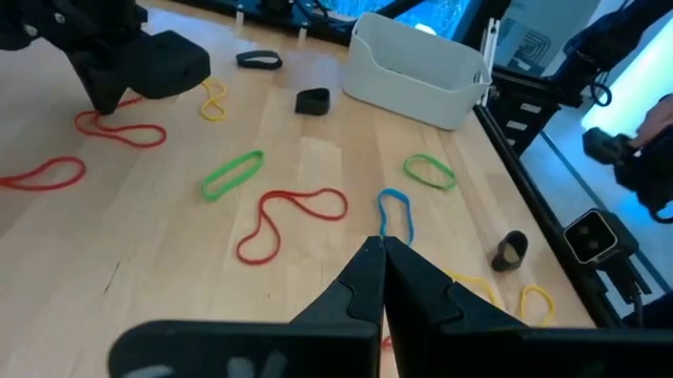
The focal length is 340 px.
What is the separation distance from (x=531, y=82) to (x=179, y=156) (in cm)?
69.0

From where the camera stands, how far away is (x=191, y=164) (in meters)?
0.31

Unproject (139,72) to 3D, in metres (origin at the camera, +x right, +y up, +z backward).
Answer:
(-0.151, 0.090, -0.254)

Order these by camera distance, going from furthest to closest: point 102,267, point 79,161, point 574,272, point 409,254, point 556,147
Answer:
point 556,147, point 574,272, point 79,161, point 102,267, point 409,254

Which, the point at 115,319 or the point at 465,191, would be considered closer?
the point at 115,319

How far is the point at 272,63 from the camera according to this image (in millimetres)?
476

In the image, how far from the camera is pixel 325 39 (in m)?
0.61

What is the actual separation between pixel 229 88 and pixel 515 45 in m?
1.81

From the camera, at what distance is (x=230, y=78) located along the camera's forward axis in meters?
0.44

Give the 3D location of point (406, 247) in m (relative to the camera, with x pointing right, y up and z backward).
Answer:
(0.019, -0.016, -0.097)

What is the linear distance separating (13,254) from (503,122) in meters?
0.77

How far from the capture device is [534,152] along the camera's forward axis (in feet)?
7.78

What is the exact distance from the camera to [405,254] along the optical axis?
0.295 ft

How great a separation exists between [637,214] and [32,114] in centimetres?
282.5

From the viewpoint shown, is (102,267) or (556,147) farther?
(556,147)

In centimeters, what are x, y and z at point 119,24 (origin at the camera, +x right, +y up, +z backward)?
(-16.9, 12.9, -25.8)

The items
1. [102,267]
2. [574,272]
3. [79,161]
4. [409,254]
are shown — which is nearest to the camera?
[409,254]

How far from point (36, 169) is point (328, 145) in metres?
0.26

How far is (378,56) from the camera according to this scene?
1.828 feet

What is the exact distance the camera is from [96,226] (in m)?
0.24

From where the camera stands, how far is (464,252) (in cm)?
32.4

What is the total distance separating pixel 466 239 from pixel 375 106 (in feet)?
0.77

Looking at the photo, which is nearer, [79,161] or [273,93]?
[79,161]
